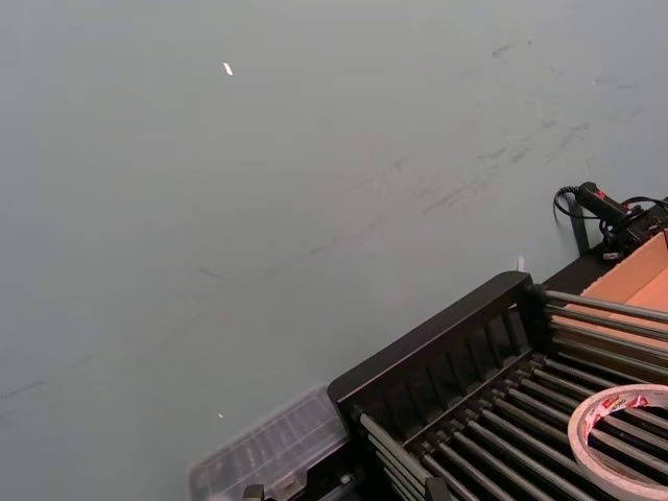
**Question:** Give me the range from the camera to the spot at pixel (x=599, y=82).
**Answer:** 0.534 meters

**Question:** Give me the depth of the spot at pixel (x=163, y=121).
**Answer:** 0.343 meters

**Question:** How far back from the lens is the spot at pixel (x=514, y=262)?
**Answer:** 0.562 meters

